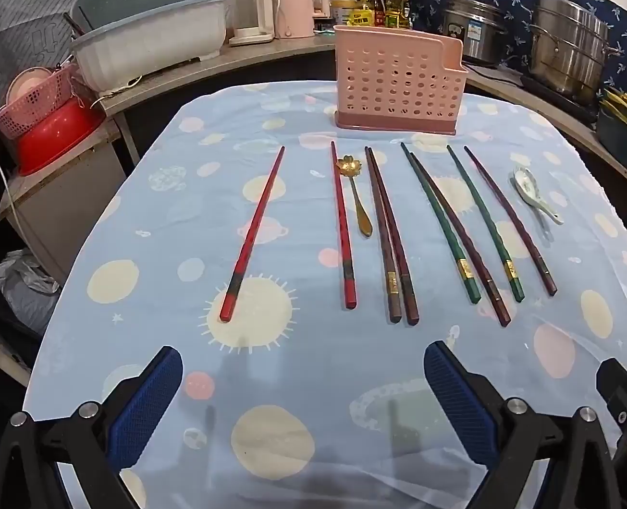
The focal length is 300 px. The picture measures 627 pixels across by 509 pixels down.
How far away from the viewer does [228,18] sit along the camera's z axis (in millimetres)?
763

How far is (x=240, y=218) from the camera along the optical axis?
0.901 feet

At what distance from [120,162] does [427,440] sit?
755 millimetres

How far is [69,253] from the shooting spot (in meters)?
0.574

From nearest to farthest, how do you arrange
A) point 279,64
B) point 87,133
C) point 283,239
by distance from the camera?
point 283,239, point 87,133, point 279,64

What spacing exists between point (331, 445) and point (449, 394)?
0.305 feet

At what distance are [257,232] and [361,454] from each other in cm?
19.7

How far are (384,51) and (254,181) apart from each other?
0.235m

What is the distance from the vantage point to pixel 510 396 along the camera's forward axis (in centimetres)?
15.0

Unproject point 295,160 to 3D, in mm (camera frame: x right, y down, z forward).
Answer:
(-20, -112, 339)

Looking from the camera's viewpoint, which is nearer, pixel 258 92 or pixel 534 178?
pixel 534 178

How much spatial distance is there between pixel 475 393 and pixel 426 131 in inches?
15.90

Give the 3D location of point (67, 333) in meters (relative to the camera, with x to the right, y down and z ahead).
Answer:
(-0.212, 0.068, 0.183)

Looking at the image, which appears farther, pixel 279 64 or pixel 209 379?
pixel 279 64

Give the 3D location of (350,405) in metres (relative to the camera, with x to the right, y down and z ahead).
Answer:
(0.023, 0.090, 0.159)

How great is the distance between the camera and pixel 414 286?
0.217 m

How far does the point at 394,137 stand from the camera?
37.2cm

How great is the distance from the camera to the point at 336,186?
0.985ft

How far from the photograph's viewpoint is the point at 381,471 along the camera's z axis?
5.13 inches

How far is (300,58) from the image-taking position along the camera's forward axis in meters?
0.701

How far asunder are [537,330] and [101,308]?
0.364 metres

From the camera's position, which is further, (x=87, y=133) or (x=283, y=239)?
(x=87, y=133)

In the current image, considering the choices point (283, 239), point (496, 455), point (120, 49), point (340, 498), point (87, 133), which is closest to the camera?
point (496, 455)
